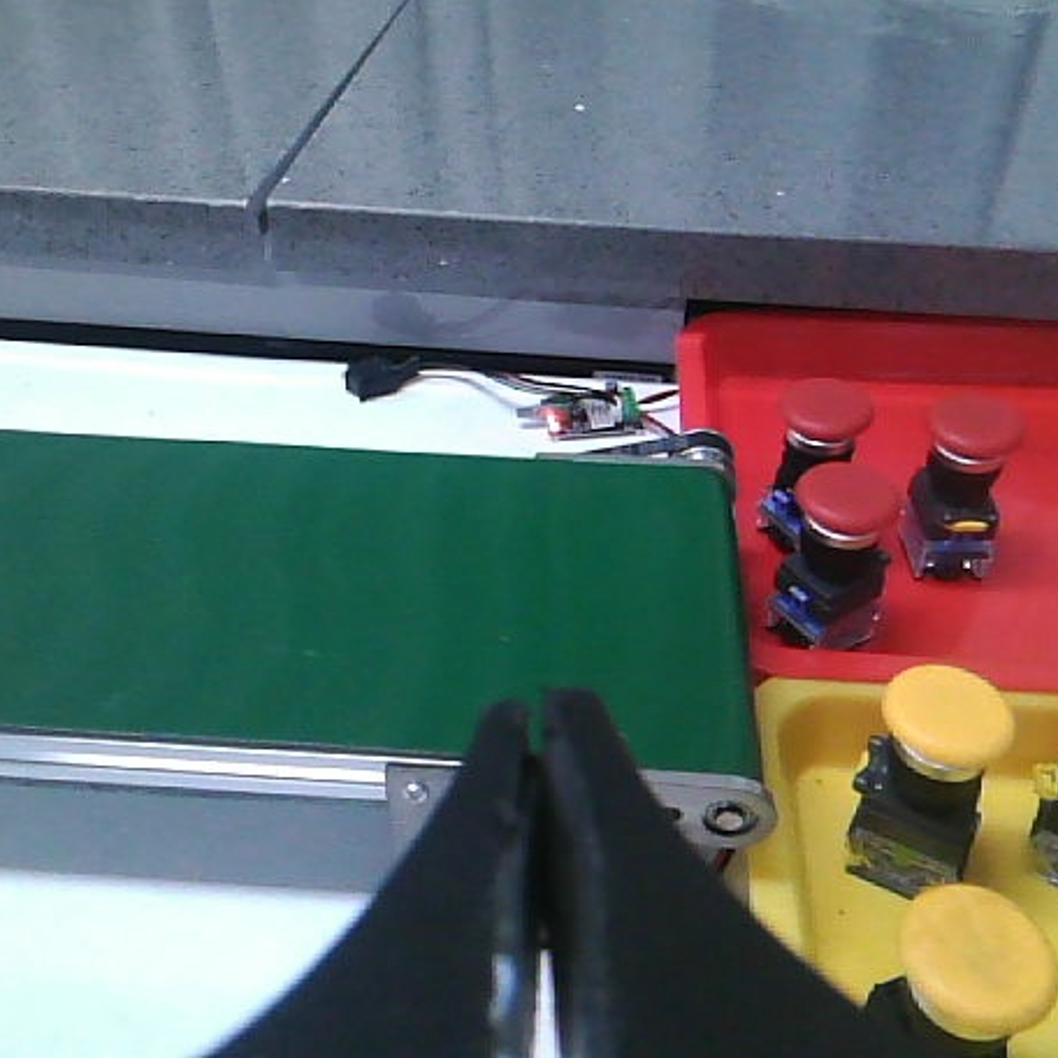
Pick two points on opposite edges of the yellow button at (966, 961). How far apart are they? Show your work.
Actual size ≈ 3.6 cm
Opposite edges: (903, 961), (1054, 961)
Apparent size = 1054 - 903 = 151 px
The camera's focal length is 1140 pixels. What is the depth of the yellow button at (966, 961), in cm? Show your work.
Depth = focal length × actual size / apparent size = 1140 × 3.6 / 151 = 27.2 cm
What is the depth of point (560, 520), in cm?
42.2
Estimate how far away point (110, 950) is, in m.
0.36
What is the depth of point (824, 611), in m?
0.44
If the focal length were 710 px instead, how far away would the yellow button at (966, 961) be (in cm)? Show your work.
Depth = focal length × actual size / apparent size = 710 × 3.6 / 151 = 16.9 cm
